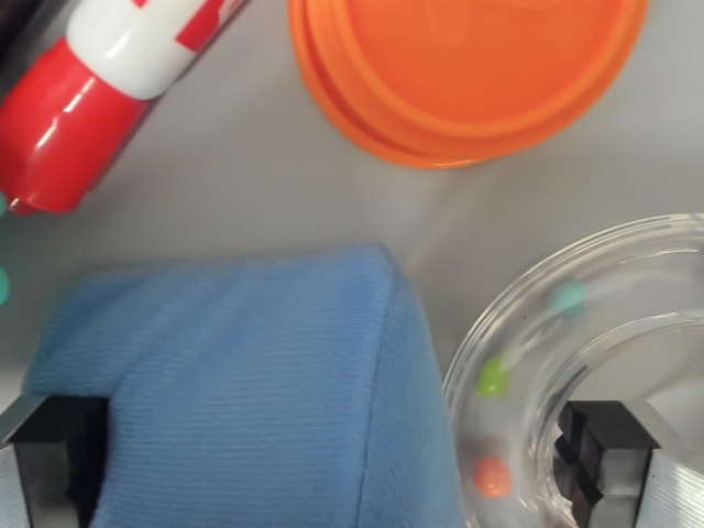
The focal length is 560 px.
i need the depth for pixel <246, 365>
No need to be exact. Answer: About 0.09 m.
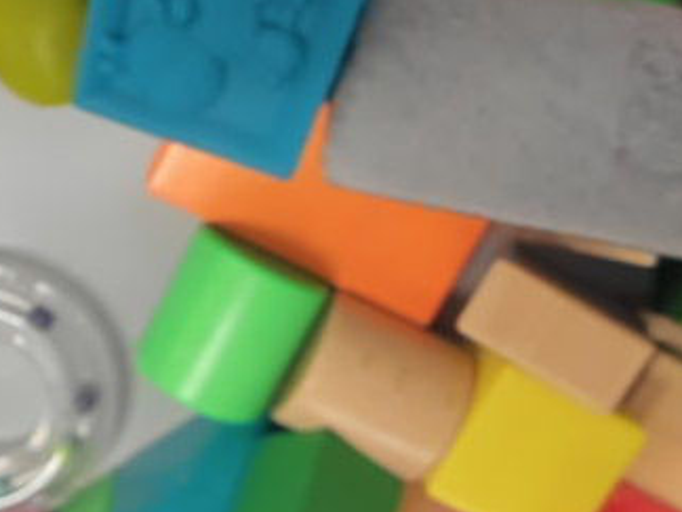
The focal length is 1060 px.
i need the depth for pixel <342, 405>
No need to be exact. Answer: About 0.29 m.
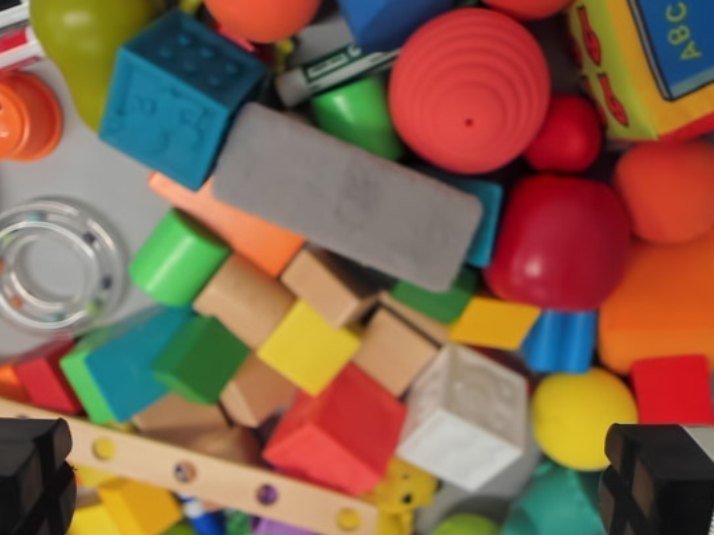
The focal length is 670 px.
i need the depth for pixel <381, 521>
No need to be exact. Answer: About 0.43 m.
